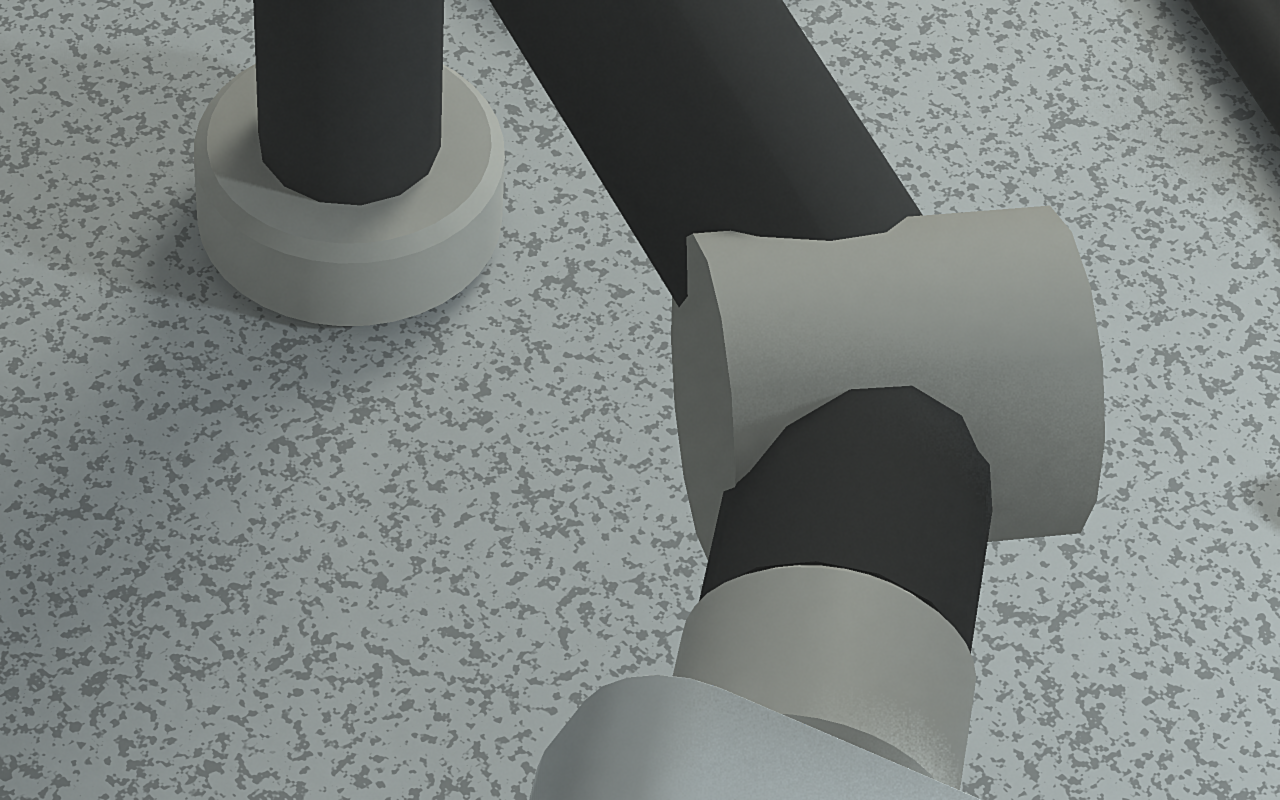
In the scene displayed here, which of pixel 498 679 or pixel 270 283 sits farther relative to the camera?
pixel 270 283

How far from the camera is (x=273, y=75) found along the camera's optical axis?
3.004 ft

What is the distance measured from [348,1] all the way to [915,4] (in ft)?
0.81

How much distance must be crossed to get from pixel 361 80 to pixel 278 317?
0.293 feet

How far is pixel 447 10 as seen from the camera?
1047 mm

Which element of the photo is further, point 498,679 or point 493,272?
point 493,272

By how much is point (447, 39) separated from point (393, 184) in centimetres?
11.1

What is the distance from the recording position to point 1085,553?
0.92 m

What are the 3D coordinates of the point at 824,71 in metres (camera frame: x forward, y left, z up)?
(0.691, -0.039, 0.069)

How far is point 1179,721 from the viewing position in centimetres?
88.6

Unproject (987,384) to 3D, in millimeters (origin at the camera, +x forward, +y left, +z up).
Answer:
(646, -68, 3)

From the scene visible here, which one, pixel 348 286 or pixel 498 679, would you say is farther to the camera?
pixel 348 286

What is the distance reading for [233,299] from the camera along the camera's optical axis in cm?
96.3

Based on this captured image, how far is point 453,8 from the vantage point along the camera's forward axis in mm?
1048

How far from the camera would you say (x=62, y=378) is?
939 mm

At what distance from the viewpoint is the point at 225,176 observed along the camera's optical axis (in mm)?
946

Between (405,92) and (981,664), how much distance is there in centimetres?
22.5

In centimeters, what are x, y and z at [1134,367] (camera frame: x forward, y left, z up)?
(96.7, -14.6, 1.0)

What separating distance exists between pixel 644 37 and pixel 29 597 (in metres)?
0.30

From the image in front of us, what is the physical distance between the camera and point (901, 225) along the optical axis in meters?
0.67

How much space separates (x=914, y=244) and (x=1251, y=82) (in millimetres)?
402
